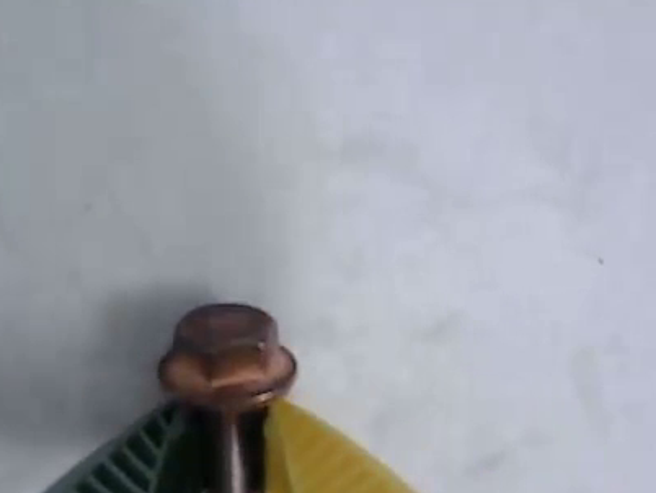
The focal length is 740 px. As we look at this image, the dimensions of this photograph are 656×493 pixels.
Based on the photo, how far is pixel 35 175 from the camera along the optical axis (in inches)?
4.19

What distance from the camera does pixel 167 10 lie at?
0.112 meters

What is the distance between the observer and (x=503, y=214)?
0.150 m

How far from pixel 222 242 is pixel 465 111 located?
53 millimetres

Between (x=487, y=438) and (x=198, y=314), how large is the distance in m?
0.075

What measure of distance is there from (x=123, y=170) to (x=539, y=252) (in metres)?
0.088

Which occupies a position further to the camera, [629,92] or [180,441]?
[629,92]

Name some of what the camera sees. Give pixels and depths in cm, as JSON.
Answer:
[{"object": "copper bolt", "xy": [227, 459], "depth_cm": 11.3}]

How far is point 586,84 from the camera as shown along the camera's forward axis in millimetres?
155

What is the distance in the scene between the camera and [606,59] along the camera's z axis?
0.513ft

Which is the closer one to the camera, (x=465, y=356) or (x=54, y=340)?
(x=54, y=340)

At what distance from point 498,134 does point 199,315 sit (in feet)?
0.229

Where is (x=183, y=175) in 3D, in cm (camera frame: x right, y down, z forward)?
(-2.3, -1.1, 11.7)

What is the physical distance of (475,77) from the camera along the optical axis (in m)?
0.142

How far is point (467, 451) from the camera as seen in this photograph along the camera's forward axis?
0.156 m

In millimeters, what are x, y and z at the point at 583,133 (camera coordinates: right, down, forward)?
(51, -23, 157)

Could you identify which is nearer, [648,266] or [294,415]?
[294,415]

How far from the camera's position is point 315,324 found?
0.438 ft
